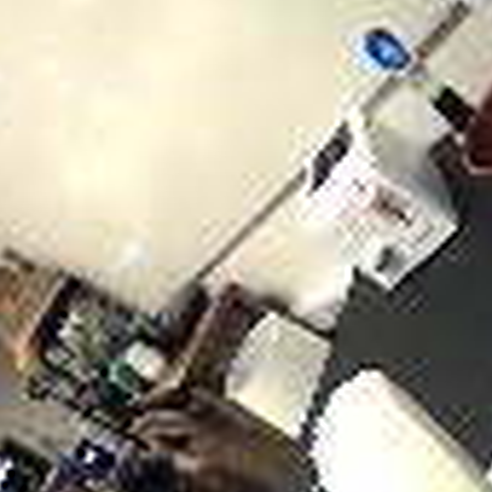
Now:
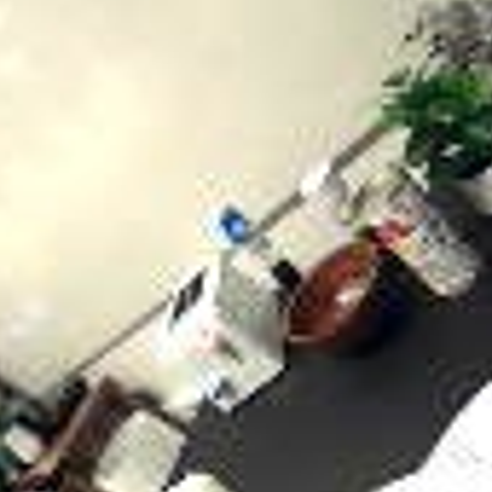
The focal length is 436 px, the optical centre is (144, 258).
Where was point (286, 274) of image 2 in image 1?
[452, 108]
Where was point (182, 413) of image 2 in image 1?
[317, 315]
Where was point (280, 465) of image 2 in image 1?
[474, 343]
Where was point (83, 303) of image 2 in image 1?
[198, 201]
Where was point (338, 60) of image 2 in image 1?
out of view
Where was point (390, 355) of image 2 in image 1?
out of view
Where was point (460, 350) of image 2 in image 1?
out of view
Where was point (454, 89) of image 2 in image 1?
out of view
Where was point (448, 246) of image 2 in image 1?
out of view
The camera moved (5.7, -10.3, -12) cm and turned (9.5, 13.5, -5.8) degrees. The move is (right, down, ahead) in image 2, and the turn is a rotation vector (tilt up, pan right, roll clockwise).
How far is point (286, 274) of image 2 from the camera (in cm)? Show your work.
Match in image 1: (452, 108)
Lens distortion: too large to triangulate
Depth by eye: about 71.9 cm
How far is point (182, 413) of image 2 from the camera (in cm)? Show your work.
Match in image 1: (317, 315)
Lens distortion: too large to triangulate
Depth by eye: about 164.3 cm
